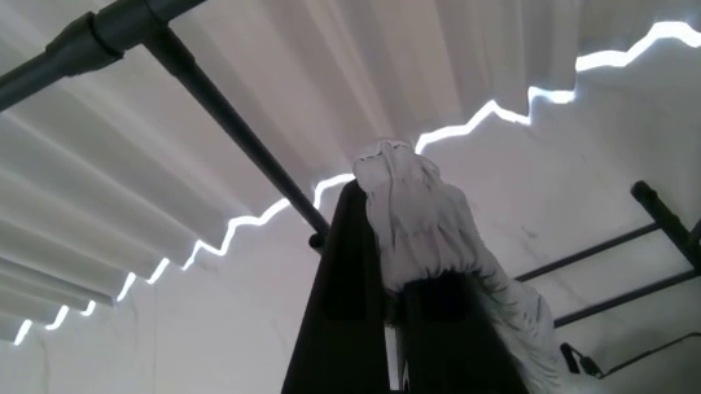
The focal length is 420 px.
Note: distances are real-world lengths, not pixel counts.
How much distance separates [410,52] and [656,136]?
2.604 ft

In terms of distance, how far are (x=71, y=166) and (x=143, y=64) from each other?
1.359 feet

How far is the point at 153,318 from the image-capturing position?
5.168ft

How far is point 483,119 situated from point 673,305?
0.790 m

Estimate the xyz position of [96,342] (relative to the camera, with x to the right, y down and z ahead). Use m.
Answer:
(-0.993, 0.571, 1.602)

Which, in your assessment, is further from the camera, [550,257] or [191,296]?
[191,296]

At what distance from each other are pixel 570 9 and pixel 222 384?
1558 mm

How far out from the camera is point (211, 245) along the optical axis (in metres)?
1.611

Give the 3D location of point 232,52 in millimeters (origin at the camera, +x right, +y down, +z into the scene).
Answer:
(-300, -367, 1062)

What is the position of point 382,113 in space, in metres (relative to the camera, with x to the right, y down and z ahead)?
(0.104, -0.269, 1.363)

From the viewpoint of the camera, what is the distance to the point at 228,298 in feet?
4.952

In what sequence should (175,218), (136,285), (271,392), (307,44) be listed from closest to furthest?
(307,44) → (271,392) → (175,218) → (136,285)

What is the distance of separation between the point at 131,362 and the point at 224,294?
42.3 centimetres

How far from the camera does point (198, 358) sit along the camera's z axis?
4.683 feet

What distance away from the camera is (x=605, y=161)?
4.278ft

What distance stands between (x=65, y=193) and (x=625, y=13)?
1800 mm

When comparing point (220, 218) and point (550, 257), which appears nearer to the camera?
point (550, 257)

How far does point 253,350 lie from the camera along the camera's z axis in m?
1.380

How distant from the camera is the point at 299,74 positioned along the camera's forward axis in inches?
46.25

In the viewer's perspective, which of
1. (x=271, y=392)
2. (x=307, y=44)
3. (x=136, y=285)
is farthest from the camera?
(x=136, y=285)

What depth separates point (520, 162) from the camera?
1.398 metres

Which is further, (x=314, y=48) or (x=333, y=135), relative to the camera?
(x=333, y=135)

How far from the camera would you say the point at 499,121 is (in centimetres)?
150.5
